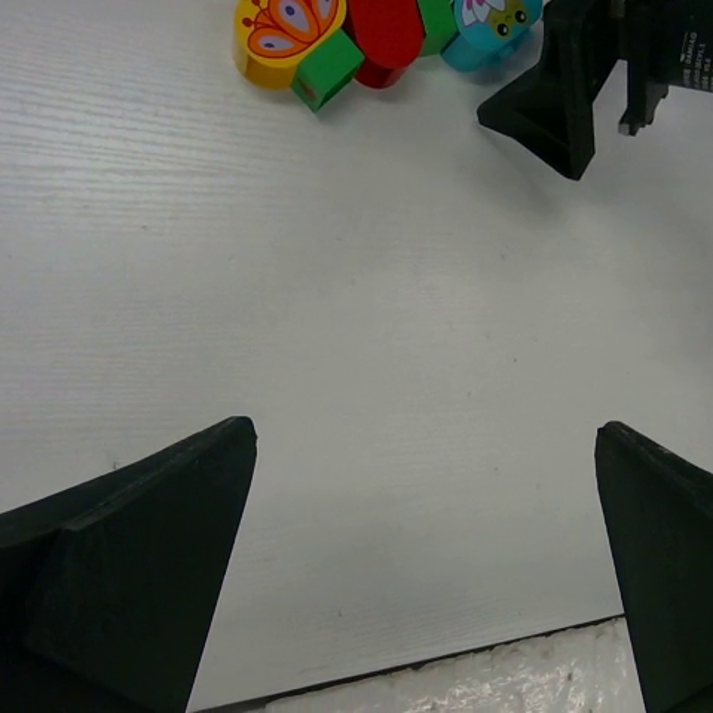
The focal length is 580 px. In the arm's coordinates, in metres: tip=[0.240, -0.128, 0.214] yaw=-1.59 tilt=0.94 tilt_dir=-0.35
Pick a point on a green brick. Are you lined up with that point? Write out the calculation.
Green brick: at (331, 66)
Where the gripper would land if lowered straight down: (293, 389)
Offset right in the image ≈ 0.012 m
Offset up in the image ≈ 0.168 m
Image right, in the arm's axes = (cos(yaw), sin(yaw)) = (cos(-1.59), sin(-1.59)) = (-0.019, -1.000)
Image up, in the arm's axes = (-sin(yaw), cos(yaw)) = (1.000, -0.019)
Move = offset right × image right + offset up × image up = 0.012 × (-0.019, -1.000) + 0.168 × (1.000, -0.019) = (0.168, -0.015) m
Target = tip + move = (0.240, -0.128) + (0.168, -0.015) = (0.408, -0.143) m
Distance to move = √(0.168² + (-0.015)²) = 0.169 m
Lined up (within 0.02 m)? 0.169 ≥ 0.02, so no
